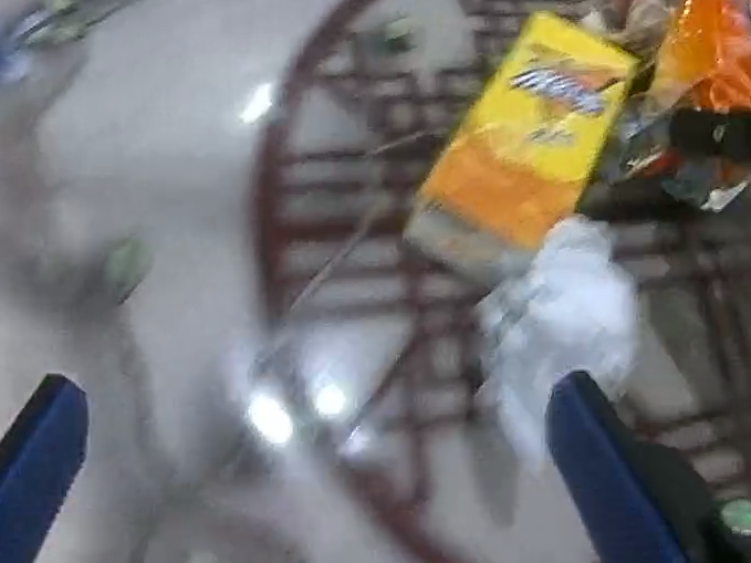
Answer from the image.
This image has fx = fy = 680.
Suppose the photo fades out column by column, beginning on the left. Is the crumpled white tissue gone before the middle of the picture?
no
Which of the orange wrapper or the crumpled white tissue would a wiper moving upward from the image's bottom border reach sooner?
the crumpled white tissue
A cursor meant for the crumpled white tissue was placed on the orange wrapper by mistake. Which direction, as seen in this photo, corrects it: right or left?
left
